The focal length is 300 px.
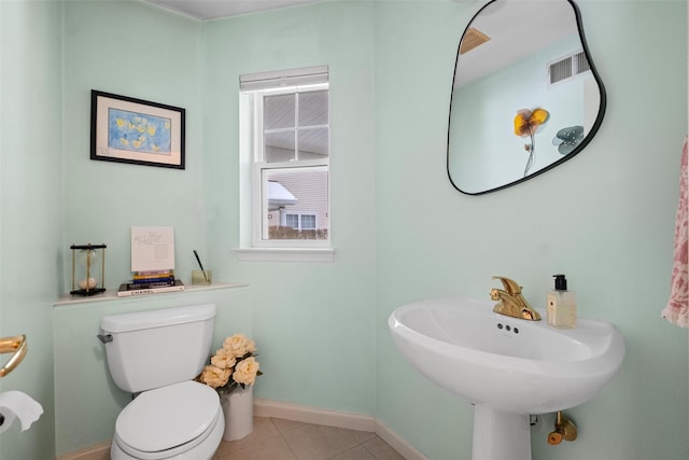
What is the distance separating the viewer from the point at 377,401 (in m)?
1.67

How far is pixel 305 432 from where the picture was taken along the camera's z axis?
1.66 meters

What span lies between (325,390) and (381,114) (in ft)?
5.17

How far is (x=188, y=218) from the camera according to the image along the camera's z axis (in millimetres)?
1887

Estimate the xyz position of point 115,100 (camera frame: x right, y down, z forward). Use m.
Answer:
(-1.27, -0.72, 1.68)

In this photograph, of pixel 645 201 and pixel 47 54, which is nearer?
pixel 645 201

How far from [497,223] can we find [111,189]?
6.38 feet

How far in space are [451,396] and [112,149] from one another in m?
2.11

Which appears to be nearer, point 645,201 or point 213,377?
point 645,201

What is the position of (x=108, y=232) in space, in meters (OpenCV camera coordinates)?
(-1.30, 0.01, 1.67)

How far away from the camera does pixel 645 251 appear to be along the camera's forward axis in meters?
0.76

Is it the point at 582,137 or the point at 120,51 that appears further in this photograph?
the point at 120,51

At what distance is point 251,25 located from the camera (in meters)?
1.85

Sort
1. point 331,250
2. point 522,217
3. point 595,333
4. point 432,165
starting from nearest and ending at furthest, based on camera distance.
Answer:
point 595,333, point 522,217, point 432,165, point 331,250

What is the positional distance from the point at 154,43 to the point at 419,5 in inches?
60.2

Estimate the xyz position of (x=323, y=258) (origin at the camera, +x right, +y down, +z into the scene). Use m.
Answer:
(-0.12, 0.16, 1.72)

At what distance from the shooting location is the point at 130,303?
4.87 ft

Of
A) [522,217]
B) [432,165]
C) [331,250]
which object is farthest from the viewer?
[331,250]

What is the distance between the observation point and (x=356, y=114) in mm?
1695

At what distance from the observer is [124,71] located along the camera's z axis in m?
1.71

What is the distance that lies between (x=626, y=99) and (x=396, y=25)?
3.69 ft

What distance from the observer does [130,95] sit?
1.73m

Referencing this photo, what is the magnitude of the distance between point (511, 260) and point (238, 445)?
5.26 feet
